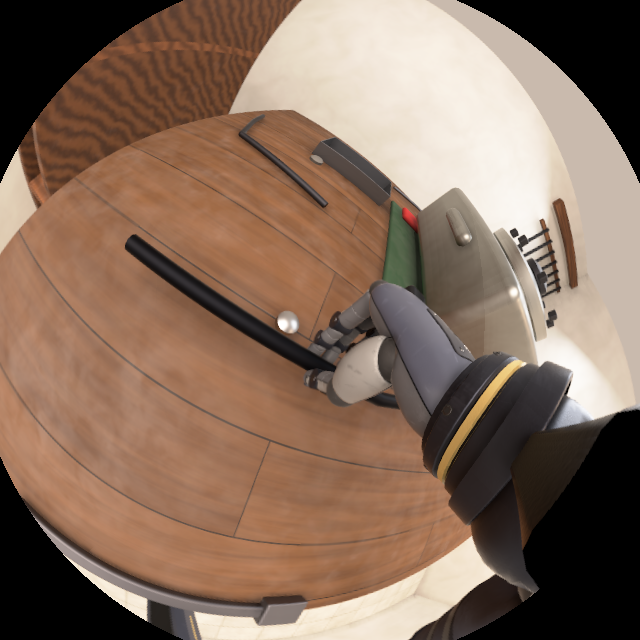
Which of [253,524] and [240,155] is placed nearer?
[253,524]

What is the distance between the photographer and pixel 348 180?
51.5cm

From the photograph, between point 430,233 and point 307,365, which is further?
point 430,233

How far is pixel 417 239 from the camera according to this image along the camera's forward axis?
59.2 centimetres

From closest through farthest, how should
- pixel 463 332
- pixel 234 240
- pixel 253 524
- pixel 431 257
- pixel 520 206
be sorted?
pixel 253 524 < pixel 234 240 < pixel 463 332 < pixel 431 257 < pixel 520 206

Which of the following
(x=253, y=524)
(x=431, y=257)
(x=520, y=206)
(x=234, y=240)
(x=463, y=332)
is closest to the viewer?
(x=253, y=524)

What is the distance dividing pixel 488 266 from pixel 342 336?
291mm

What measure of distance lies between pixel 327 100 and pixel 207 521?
2339 mm

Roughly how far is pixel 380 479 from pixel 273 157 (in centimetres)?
62.3

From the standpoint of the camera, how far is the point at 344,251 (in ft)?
1.202

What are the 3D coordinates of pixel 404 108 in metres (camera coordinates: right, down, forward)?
(0.699, -1.749, 0.991)

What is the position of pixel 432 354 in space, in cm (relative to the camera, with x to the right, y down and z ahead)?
(4.5, 1.4, 7.5)

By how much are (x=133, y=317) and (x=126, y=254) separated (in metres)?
0.081

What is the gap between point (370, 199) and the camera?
540mm

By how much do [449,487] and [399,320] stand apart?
0.077 m

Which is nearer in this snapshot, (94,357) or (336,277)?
(94,357)

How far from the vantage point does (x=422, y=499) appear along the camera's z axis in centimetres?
26.9

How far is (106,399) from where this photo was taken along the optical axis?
4.40 inches

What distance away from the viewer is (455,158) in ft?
3.876

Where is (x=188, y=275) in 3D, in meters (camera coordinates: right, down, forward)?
(-0.107, -0.036, 0.145)

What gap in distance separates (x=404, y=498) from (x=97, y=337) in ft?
1.597

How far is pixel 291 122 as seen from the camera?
0.521 meters

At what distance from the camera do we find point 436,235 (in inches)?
17.29
